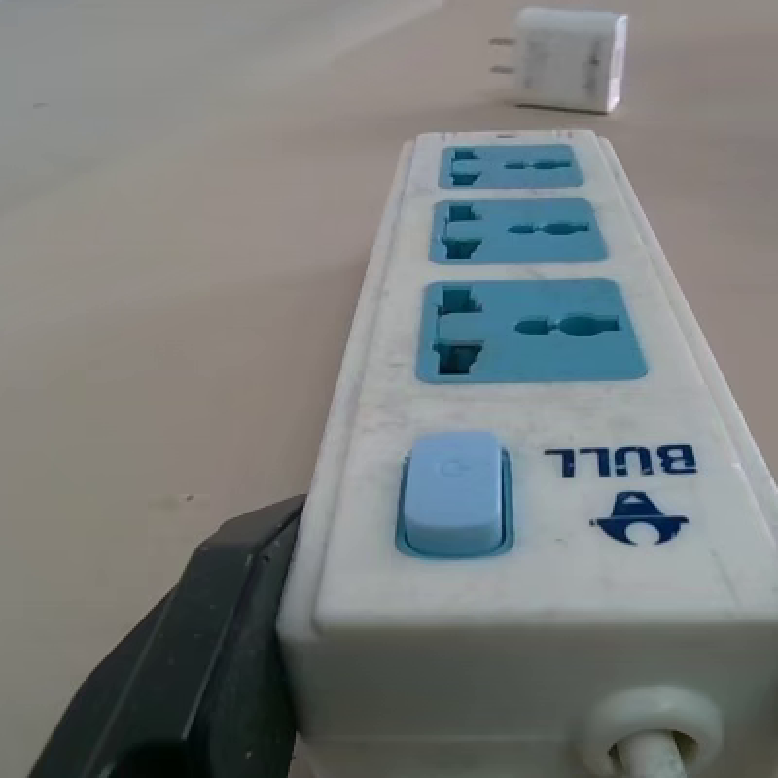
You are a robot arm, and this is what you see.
Comparing the real sizes of the power strip and the blue switch, the larger is the power strip.
the depth move for the white charger to reach the blue switch, relative to the camera, is closer
the power strip is the destination; in depth from the camera, the white charger goes closer
The way the blue switch must go, vertically in the frame, to land at the white charger is up.
In this shot, the vertical image direction of the white charger with respect to the power strip is up.
For the white charger to be centred across the width of the image, it must move to the left.
